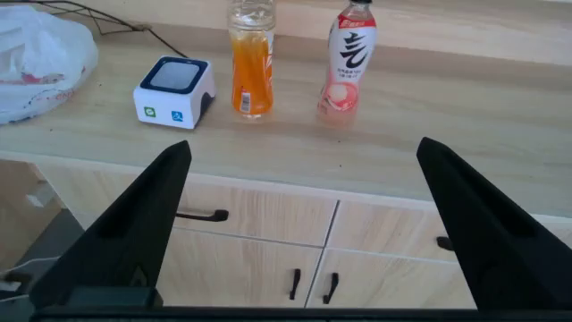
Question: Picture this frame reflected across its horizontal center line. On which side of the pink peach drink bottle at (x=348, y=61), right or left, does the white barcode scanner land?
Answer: left

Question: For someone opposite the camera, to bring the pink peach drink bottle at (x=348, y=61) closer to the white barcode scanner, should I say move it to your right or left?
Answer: right

